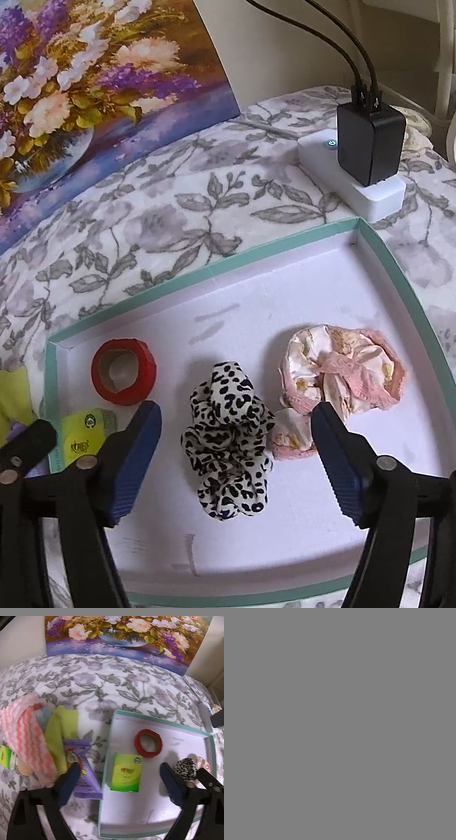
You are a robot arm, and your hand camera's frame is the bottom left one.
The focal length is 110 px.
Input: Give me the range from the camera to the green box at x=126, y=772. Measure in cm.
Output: Depth: 15.6 centimeters.
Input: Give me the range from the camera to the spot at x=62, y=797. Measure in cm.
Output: Depth: 6.6 centimeters.
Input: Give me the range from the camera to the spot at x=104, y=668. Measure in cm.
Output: Depth: 28.9 centimeters.
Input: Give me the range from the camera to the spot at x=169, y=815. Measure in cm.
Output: Depth: 14.3 centimeters.
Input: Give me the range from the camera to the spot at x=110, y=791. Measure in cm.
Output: Depth: 16.2 centimeters.
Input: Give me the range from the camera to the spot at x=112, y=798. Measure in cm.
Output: Depth: 15.7 centimeters.
